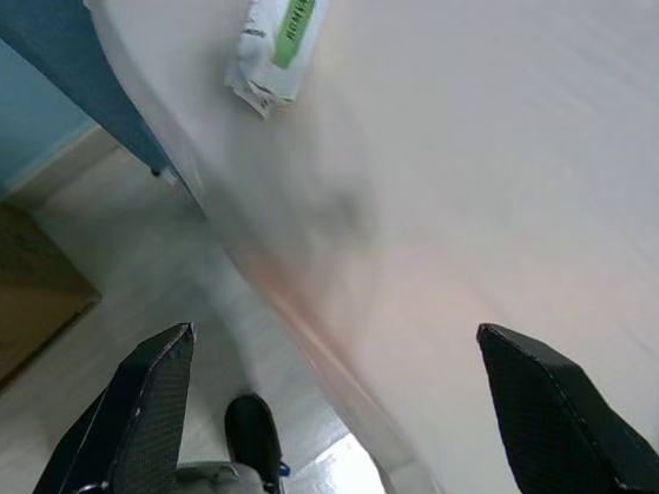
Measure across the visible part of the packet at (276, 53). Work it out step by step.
Physical size ≈ 4.3 cm
Edges: (239, 42), (307, 63)
Size in pixels = √((307 − 239)² + (63 − 42)²) = 71 px
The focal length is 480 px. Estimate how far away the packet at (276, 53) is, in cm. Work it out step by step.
Depth = focal length × physical size ÷ size in pixels = 480 × 4.3 ÷ 71 = 29.1 cm
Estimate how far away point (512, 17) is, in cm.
28.6
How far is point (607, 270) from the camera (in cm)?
24.6
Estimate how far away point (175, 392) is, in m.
0.093
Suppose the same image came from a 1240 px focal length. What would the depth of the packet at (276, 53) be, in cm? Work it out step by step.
Depth = focal length × physical size ÷ size in pixels = 1240 × 4.3 ÷ 71 = 75.1 cm
